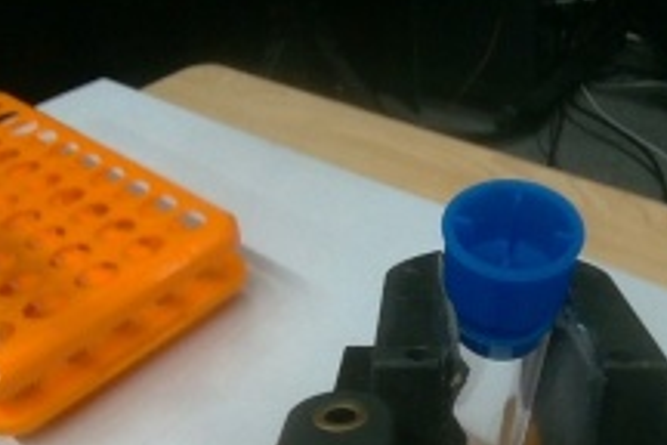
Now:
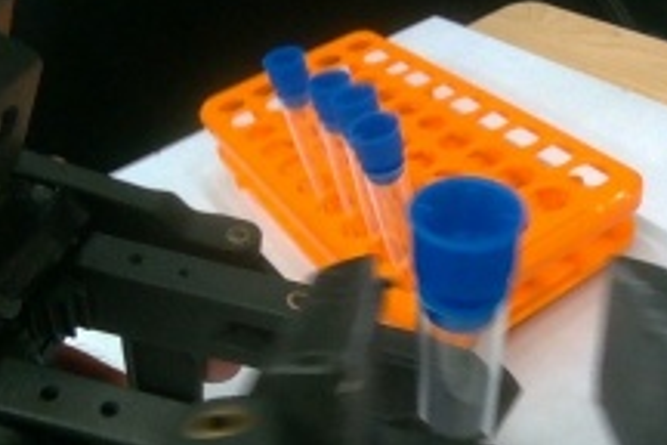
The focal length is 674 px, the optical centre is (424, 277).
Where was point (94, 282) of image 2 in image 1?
out of view
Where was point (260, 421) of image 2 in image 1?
on the gripper
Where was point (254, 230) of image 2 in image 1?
moved
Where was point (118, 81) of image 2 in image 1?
out of view
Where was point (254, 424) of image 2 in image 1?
on the gripper
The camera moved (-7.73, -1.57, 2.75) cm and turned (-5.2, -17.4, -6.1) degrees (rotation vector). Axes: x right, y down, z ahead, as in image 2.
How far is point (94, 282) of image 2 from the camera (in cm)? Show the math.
Match in image 1: out of view, so can't triangulate
Depth by eye: about 13.6 cm
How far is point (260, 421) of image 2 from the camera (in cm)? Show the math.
Match in image 1: it moves with the camera, so can't triangulate
Depth by eye: about 7.0 cm
